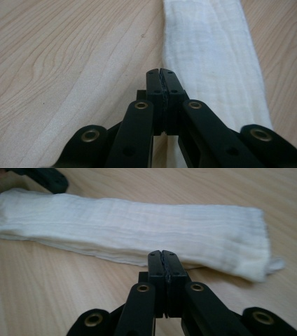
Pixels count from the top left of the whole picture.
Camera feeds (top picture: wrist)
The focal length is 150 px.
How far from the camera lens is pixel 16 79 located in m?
0.116

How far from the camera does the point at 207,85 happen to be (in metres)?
0.103

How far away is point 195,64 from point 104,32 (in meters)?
0.085

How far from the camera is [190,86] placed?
10.2 centimetres

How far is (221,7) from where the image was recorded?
15.3 cm

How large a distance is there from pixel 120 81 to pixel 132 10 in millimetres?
74

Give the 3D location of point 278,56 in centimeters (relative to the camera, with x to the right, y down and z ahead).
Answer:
(12.1, -2.5, 14.1)

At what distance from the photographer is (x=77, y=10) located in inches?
5.60

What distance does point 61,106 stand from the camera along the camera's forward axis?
0.368ft

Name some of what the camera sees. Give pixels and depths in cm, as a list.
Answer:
- worktop (70, 63): 12.4 cm
- folded white cloth (211, 59): 11.1 cm

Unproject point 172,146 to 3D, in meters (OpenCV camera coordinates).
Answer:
(0.016, 0.041, 0.099)

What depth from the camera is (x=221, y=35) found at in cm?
12.7

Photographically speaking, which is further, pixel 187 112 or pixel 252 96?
pixel 252 96

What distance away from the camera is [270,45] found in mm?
145

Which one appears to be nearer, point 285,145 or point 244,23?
point 285,145

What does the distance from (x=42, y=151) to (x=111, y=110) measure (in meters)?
0.052

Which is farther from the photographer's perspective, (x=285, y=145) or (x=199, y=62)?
(x=199, y=62)

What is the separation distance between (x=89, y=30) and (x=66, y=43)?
23 millimetres
